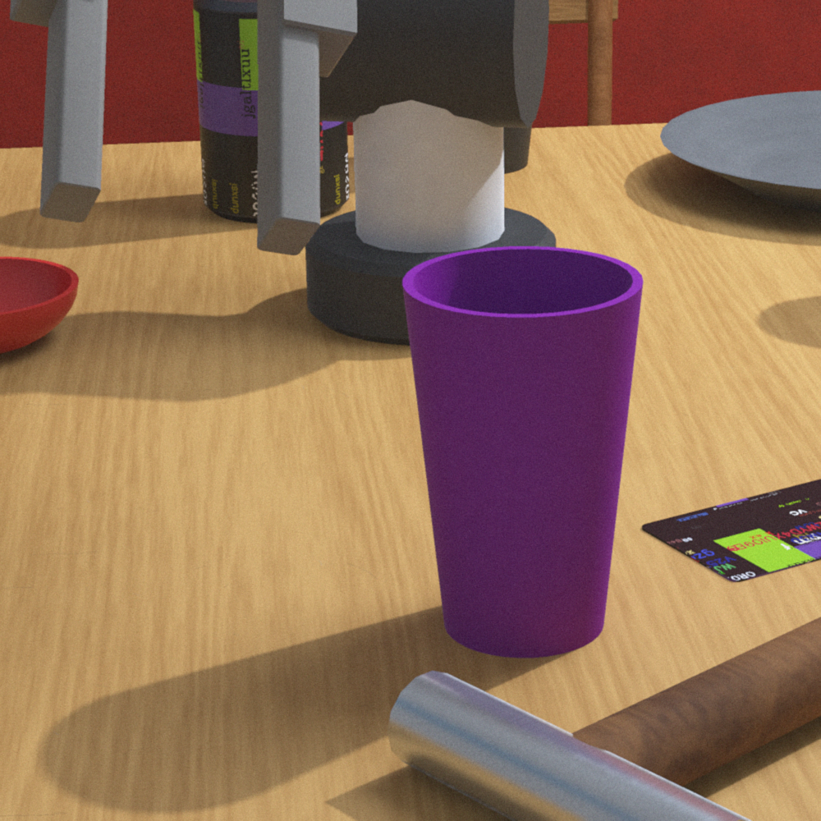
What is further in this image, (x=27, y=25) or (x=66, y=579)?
(x=27, y=25)

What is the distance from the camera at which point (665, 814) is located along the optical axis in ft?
1.868

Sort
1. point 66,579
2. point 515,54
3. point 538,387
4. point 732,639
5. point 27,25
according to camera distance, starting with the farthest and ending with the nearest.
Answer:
point 27,25, point 515,54, point 66,579, point 732,639, point 538,387

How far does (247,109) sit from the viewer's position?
1141 mm

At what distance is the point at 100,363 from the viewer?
0.970m

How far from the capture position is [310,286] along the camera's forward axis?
1.009 meters

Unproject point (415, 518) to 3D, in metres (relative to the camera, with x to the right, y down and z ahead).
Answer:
(0.002, 0.037, 0.809)

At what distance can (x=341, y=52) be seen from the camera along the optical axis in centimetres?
72.7

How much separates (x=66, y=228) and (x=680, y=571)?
0.497 metres

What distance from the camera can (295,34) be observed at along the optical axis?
2.342ft

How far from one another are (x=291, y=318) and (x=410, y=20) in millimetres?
148

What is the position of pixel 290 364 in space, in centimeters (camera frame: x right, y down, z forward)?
(-4.9, -1.9, 96.3)

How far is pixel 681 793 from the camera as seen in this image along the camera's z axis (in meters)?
0.576

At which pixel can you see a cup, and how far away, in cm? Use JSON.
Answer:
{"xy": [523, 437], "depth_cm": 67.4}

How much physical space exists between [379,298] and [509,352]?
31.7cm

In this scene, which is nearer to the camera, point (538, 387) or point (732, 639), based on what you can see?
point (538, 387)

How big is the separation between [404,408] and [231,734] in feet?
0.880

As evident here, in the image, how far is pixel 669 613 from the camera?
2.406 ft
